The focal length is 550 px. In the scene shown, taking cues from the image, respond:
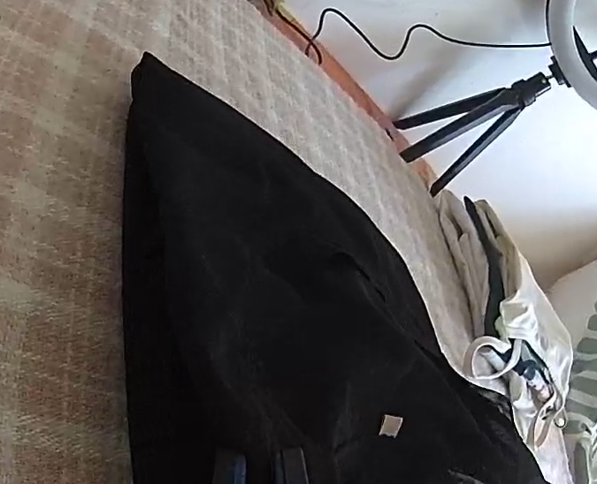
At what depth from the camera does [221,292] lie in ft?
0.587

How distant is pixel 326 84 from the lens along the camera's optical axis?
0.459 m

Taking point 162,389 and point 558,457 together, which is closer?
point 162,389

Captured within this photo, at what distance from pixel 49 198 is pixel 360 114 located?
38.6cm

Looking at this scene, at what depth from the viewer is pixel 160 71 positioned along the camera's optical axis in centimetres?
22.6

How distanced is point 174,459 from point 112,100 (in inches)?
5.59

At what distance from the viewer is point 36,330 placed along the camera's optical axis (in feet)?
0.430

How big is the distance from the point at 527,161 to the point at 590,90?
214 millimetres

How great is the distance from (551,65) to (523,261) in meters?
0.218

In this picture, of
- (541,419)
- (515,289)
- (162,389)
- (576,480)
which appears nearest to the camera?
(162,389)

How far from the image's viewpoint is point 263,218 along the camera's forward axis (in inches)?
8.89

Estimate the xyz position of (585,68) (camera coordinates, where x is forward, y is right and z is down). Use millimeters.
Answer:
(501, 303, -194)

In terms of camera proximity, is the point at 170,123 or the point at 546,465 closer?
the point at 170,123

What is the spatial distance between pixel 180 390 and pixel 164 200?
2.59 inches

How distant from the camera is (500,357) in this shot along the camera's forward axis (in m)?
0.450

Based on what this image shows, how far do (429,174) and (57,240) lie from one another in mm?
541

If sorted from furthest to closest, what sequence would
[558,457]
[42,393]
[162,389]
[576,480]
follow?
1. [576,480]
2. [558,457]
3. [162,389]
4. [42,393]

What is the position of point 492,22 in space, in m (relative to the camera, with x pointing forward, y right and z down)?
(0.526, 0.208, -0.241)

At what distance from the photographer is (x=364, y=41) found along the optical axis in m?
0.535

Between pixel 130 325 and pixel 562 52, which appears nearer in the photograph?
pixel 130 325

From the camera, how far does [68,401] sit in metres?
0.129

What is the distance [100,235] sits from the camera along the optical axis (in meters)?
0.167

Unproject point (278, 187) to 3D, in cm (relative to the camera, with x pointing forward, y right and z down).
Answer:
(23.7, -0.9, -2.4)
